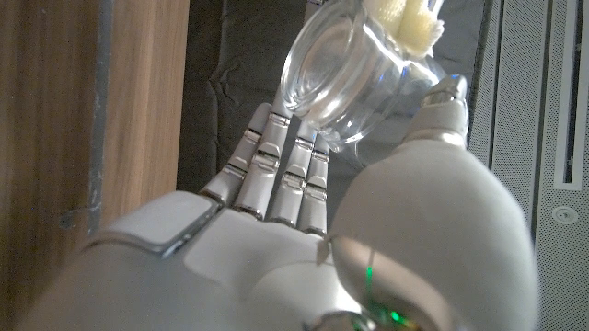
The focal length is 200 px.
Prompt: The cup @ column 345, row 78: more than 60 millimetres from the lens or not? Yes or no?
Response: yes

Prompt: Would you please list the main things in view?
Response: Robot hand, clear glass, pale yellow spongy item, wood-look surface, perforated panel

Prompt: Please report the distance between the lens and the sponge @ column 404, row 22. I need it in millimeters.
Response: 120

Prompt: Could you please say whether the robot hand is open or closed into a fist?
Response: Open, fingers extended

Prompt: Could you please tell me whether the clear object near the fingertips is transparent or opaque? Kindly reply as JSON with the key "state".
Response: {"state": "transparent"}

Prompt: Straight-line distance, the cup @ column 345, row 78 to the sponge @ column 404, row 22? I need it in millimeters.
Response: 59

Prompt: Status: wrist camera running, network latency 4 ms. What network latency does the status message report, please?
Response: 4 ms

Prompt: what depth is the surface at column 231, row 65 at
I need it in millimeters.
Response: 453

